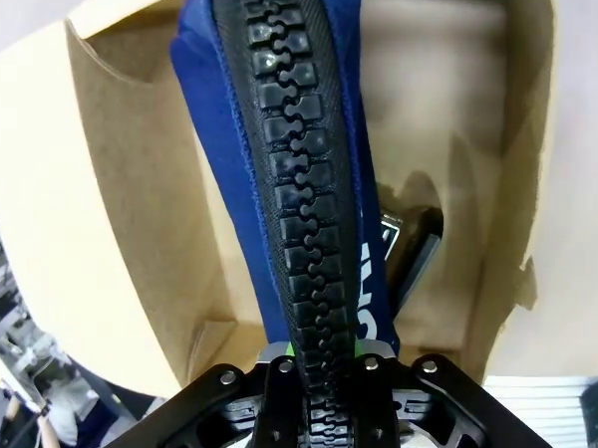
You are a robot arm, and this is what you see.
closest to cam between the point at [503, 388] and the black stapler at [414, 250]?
black stapler at [414, 250]
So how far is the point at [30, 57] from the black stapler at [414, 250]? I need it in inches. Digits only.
8.7
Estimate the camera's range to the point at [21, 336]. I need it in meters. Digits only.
1.424
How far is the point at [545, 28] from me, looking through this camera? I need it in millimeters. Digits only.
82
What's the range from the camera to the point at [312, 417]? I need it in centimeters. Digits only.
9.9
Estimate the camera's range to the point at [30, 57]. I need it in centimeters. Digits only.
12.6
